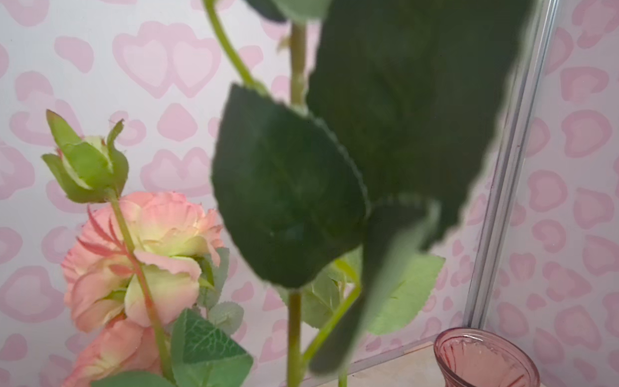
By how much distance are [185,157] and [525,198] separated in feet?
2.07

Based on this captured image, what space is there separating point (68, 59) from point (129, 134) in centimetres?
9.1

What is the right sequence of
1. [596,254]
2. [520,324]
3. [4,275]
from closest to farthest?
[4,275] → [596,254] → [520,324]

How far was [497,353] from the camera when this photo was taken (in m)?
0.37

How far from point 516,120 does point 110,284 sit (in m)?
0.71

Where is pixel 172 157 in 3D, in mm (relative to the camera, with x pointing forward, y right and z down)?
(430, -179, -43)

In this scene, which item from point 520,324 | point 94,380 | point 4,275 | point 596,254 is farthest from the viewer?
point 520,324

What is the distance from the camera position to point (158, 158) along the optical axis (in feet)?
1.39

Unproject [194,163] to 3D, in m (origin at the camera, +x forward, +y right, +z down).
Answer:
(0.444, -0.154, -0.036)

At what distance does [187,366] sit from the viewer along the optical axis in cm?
13.0

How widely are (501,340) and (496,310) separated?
420mm

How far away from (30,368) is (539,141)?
87.6cm

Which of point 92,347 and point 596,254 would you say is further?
point 596,254

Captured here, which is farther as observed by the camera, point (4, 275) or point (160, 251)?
point (4, 275)

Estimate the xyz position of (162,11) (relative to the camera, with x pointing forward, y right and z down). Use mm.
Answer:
(398, -171, -194)

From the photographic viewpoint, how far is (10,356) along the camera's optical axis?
386mm

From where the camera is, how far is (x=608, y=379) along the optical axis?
0.57 m

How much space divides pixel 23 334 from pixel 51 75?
29.9cm

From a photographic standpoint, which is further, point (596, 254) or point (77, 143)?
point (596, 254)

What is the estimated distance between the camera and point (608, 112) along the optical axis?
0.56 m

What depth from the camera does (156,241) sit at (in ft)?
0.47

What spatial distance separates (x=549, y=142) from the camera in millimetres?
634

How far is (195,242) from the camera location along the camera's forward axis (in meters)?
0.16
